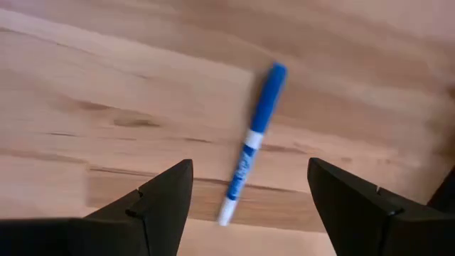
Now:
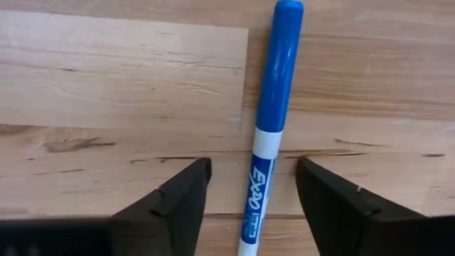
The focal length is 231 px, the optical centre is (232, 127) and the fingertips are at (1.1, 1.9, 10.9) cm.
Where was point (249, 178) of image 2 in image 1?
[237, 156]
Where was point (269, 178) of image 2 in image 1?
[252, 160]
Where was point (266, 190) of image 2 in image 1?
[250, 167]
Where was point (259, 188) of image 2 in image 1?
[246, 165]
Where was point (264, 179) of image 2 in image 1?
[249, 160]
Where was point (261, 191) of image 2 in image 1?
[247, 167]
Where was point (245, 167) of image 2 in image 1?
[236, 149]
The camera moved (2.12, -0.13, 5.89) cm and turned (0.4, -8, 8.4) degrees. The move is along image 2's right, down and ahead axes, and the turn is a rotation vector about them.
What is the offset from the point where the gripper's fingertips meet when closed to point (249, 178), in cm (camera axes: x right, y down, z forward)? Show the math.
Match in image 1: (237, 156)
Lens distortion: small
Without the rotation = (237, 156) rotated by (-0.4, 8, -8.4) degrees = (274, 155)
Shift in x = 274 − 249 = 25 px
Pixels from centre = 274 − 232 = 42 px
Depth = (focal length × move right − pixels from centre × move ahead) / shift = (231 × 2.12 − 42 × 5.89) / 25 = (489.72 − 247.38) / 25 = 242.34 / 25 = 9.7 cm
Right of the camera = (x − centre x) × depth / focal length = (249 − 232) × 9.7 / 231 = 0.7 cm
Down from the camera = (y − centre y) × depth / focal length = (178 − 127) × 9.7 / 231 = 2.1 cm
From the fingertips = (right, down, depth) − fingertips = (0.7, 2.1, 9.7) − (1.1, 1.9, 10.9) = (-0.4, 0.2, -1.2) cm
Would the fingertips close on that exact spot? yes
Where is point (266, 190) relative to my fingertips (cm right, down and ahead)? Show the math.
Match in image 1: (250, 167)
Lens distortion: small
Without the rotation = (250, 167) rotated by (-0.4, 8, -8.4) degrees = (289, 164)
Shift in y = 164 − 190 = -26 px
Pixels from centre = 164 − 127 = 37 px
Depth = (focal length × move down − pixels from centre × move ahead) / shift = (231 × (-0.13) − 37 × 5.89) / (-26) = (-30.03 − 217.93) / (-26) = -247.96 / (-26) = 9.5 cm
Right of the camera = (x − centre x) × depth / focal length = (266 − 232) × 9.5 / 231 = 1.4 cm
Down from the camera = (y − centre y) × depth / focal length = (190 − 127) × 9.5 / 231 = 2.6 cm
From the fingertips = (right, down, depth) − fingertips = (1.4, 2.6, 9.5) − (1.1, 1.9, 10.9) = (0.3, 0.7, -1.4) cm
Would the fingertips close on that exact spot? yes
